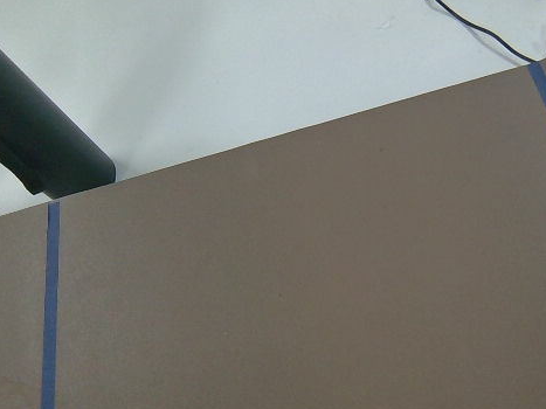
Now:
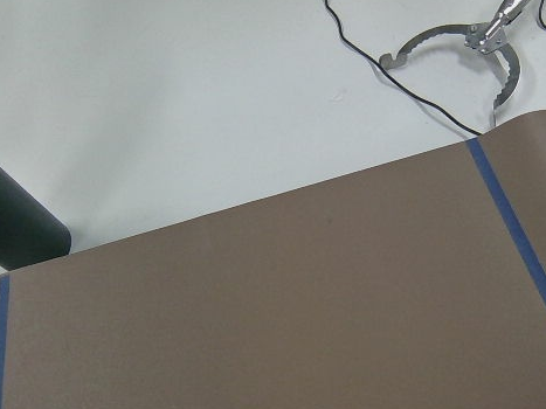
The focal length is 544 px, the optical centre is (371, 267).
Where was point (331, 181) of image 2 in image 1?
[382, 108]
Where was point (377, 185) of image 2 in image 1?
[430, 111]
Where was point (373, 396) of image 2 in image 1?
[426, 328]
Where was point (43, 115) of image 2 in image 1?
[83, 44]
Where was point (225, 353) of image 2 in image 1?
[274, 282]
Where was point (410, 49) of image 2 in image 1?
out of view
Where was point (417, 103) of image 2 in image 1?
[470, 30]
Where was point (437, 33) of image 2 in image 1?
out of view
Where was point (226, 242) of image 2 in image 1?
[274, 170]
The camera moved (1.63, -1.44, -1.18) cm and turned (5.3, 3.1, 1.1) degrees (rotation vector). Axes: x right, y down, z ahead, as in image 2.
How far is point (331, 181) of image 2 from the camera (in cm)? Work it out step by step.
Match in image 1: (382, 108)
Lens distortion: small
Without the rotation = (382, 108) rotated by (-5.3, -3.1, -1.1) degrees = (350, 161)
Shift in y = 161 - 181 = -20 px
Pixels from centre = 161 - 267 = -106 px
Depth = (focal length * move down - pixels from centre * move ahead) / shift = (544 * (-1.44) - (-106) * (-1.18)) / (-20) = (-783.36 - 125.08) / (-20) = -908.44 / (-20) = 45.4 cm
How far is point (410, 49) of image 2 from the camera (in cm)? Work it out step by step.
Match in image 1: out of view, so can't triangulate
Depth by eye ≈ 65.8 cm
